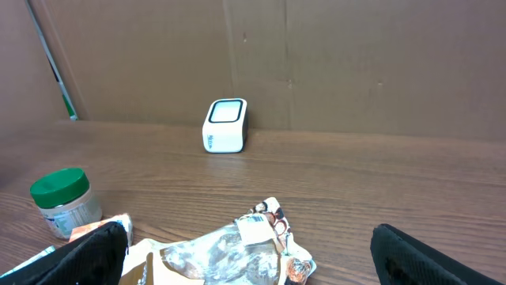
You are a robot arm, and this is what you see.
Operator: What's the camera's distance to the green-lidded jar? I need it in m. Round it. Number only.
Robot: 0.34
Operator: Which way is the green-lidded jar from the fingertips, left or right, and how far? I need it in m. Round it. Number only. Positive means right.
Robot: -0.25
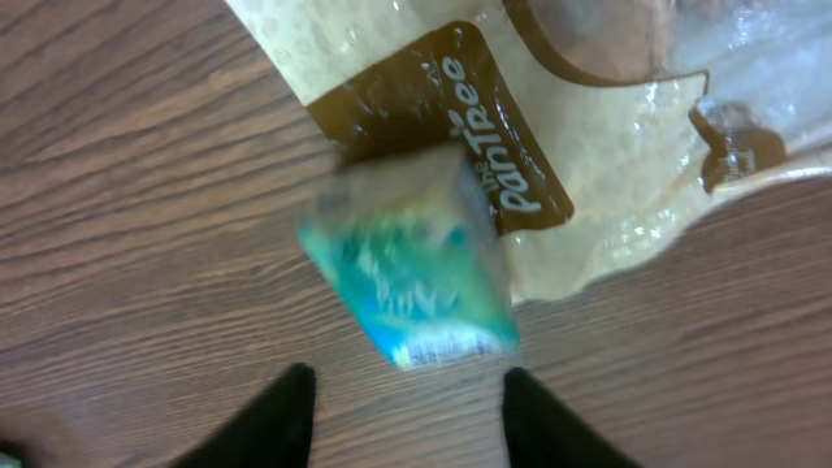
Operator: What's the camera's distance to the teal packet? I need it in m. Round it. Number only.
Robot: 0.11
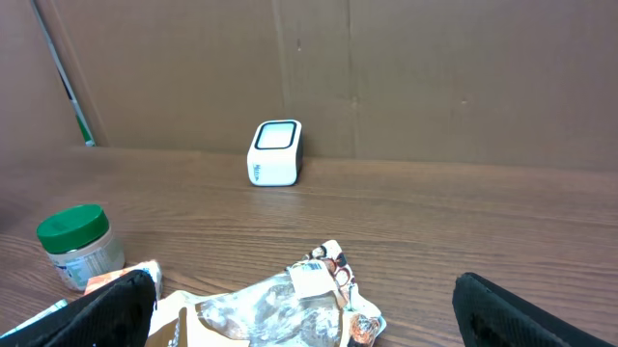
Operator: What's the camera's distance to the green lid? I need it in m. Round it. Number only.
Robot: 0.35
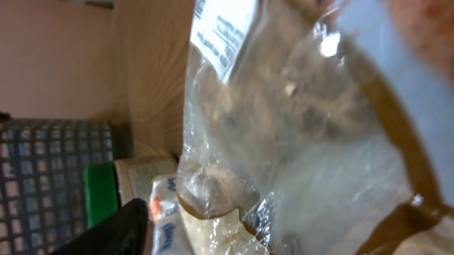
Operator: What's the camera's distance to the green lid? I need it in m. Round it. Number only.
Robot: 0.22
